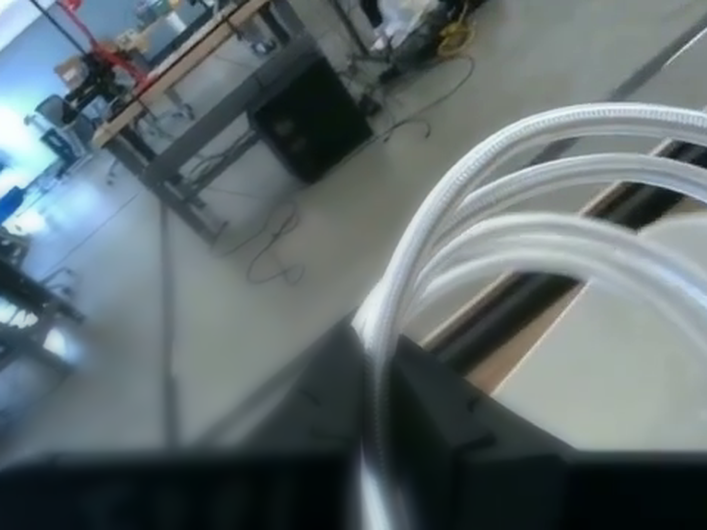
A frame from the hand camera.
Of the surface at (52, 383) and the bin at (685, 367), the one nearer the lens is the bin at (685, 367).
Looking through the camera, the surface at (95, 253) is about 394 cm away.
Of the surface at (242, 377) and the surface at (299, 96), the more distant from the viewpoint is the surface at (299, 96).
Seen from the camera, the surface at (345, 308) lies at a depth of 174 cm.
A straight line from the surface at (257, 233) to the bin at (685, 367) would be 245 cm long.
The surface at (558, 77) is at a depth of 196 cm.
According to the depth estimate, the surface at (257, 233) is 251 cm from the camera.
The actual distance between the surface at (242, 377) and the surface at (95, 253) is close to 283 cm.
